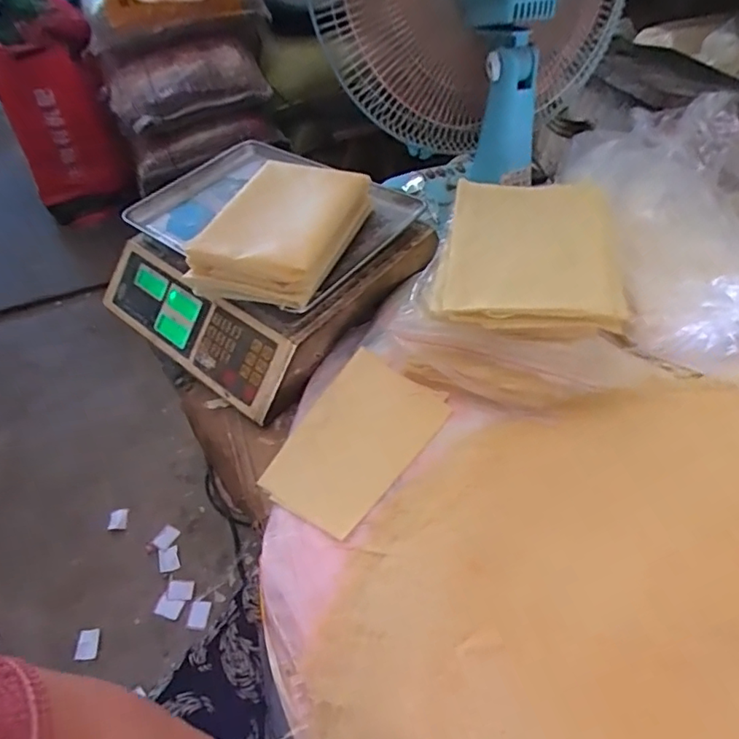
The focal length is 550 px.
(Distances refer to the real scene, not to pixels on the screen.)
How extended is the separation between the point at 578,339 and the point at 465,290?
0.116m

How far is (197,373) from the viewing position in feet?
2.137

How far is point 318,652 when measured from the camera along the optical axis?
40.3 centimetres

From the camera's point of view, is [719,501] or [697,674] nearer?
[697,674]

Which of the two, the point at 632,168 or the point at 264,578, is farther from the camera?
the point at 632,168

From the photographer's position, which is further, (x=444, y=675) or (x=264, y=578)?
(x=264, y=578)

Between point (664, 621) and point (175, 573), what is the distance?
2.735 ft

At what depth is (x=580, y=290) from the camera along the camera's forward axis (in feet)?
1.718

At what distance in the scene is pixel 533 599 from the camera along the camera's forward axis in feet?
1.264

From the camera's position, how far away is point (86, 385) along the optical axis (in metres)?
1.244

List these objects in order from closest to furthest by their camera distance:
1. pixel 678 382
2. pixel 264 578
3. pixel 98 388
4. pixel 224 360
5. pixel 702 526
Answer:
pixel 702 526 < pixel 264 578 < pixel 678 382 < pixel 224 360 < pixel 98 388

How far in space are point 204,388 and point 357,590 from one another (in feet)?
1.092

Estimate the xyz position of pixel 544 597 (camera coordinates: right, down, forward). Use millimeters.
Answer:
(124, 161, 384)

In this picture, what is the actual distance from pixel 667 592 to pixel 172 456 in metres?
0.976

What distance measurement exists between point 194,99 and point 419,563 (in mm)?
1421

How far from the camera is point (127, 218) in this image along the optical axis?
719mm

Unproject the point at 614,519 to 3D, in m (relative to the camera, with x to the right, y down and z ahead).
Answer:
(0.183, 0.112, 0.407)

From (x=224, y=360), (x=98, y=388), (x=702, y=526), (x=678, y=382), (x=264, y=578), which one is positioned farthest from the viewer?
(x=98, y=388)

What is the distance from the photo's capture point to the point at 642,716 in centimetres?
34.6

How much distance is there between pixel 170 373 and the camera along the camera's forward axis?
737mm

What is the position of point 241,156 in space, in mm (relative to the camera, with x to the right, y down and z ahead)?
(-186, -309, 791)

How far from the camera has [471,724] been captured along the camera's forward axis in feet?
1.145

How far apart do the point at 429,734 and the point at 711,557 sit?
231mm
